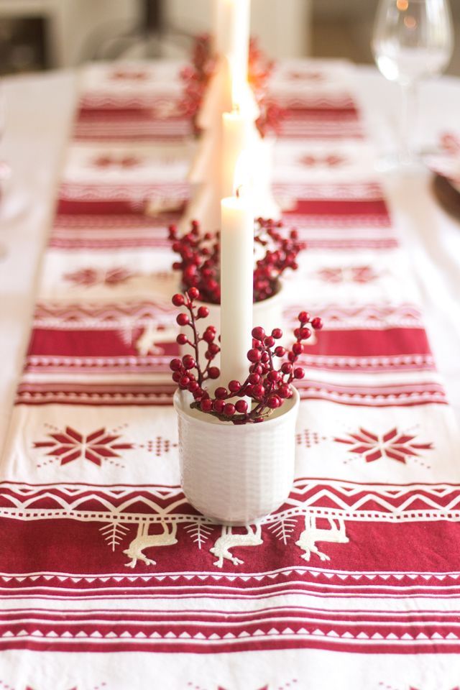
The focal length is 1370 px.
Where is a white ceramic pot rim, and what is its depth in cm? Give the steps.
Position in the image: (236, 428)
Edges: (177, 413), (295, 413)
Apparent size = 295 - 177 = 118 px
Physical size ≈ 7.7 cm
Depth = focal length * physical size / apparent size = 1370 * 7.7 / 118 = 89.4 cm
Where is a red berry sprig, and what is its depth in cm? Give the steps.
Position in the image: (260, 372)
Edges: (172, 359), (302, 378)
Apparent size = sqrt((302 - 172)^2 + (378 - 359)^2) = 131 px
Physical size ≈ 8.5 cm
Depth = focal length * physical size / apparent size = 1370 * 8.5 / 131 = 88.9 cm
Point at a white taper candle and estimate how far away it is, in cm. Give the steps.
Position in the image: (236, 287)
Edges: (236, 379), (237, 197)
Apparent size = sqrt((237 - 236)^2 + (379 - 197)^2) = 182 px
Physical size ≈ 11.7 cm
Depth = focal length * physical size / apparent size = 1370 * 11.7 / 182 = 88.1 cm
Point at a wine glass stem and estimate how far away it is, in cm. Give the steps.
Position in the image: (407, 122)
Edges: (405, 164), (410, 81)
Apparent size = sqrt((410 - 405)^2 + (164 - 81)^2) = 83 px
Physical size ≈ 9.8 cm
Depth = focal length * physical size / apparent size = 1370 * 9.8 / 83 = 161.8 cm
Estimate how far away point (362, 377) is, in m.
1.11
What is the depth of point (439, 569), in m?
0.89
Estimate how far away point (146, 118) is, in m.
1.79
